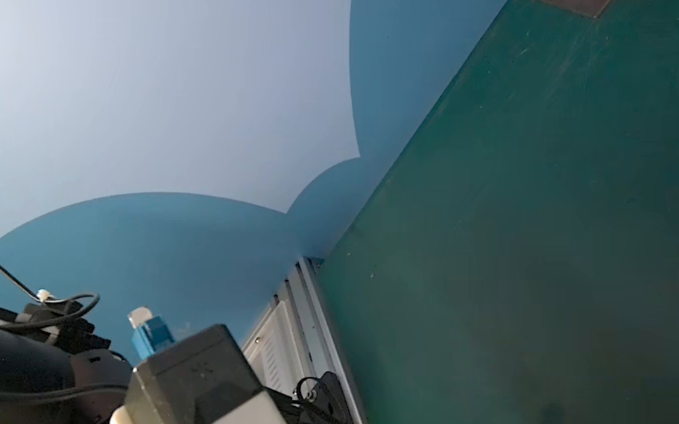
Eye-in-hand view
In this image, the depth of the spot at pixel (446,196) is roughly 54 cm.
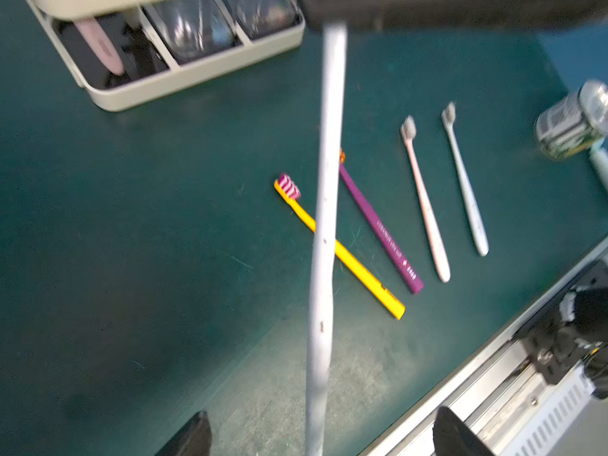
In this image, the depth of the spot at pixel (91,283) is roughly 22 cm.
